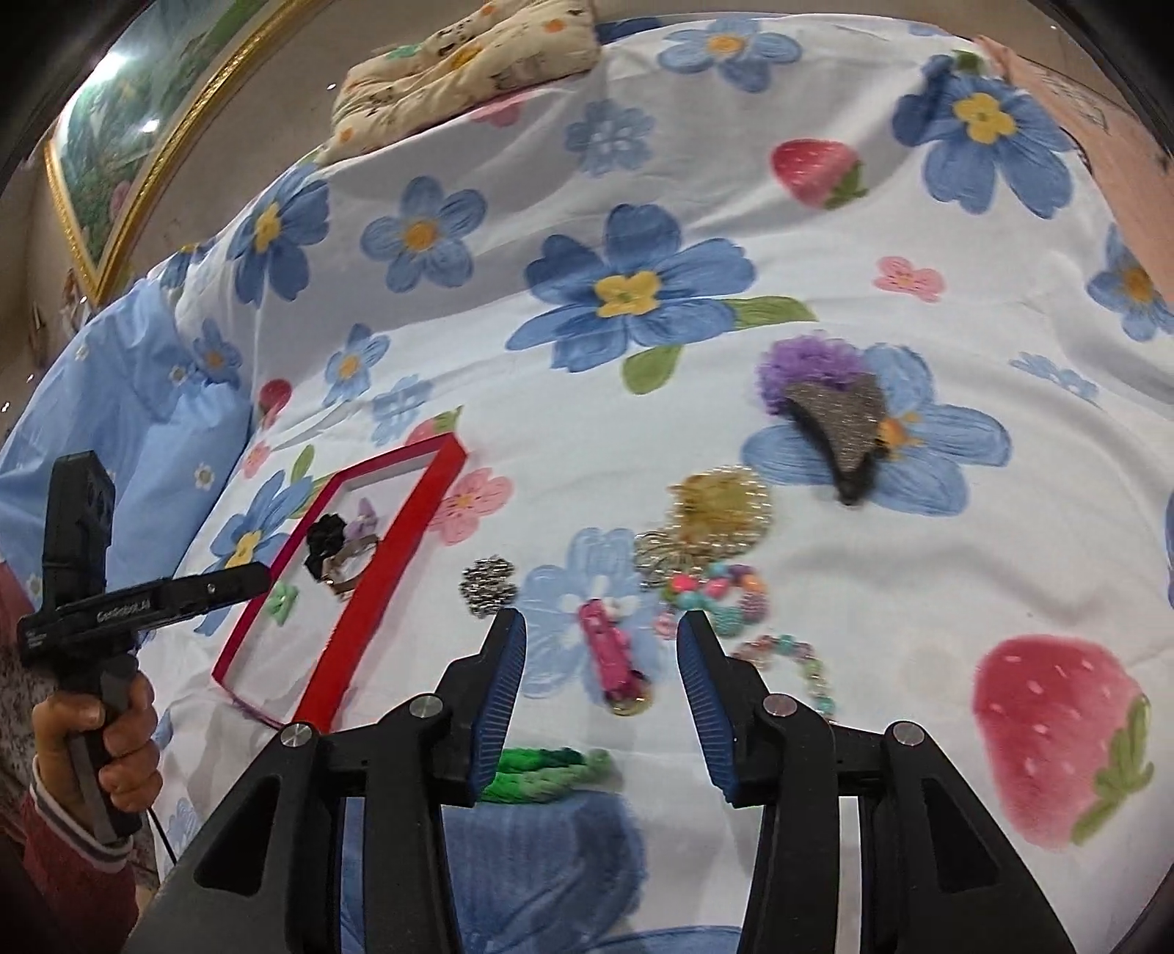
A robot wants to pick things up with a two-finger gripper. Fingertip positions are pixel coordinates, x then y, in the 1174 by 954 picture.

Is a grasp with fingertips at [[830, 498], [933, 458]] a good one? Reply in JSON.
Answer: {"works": false, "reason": "slips"}

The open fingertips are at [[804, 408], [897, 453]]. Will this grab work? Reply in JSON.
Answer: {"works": false, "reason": "slips"}

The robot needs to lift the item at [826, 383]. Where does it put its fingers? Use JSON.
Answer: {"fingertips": [[786, 420], [875, 369]]}

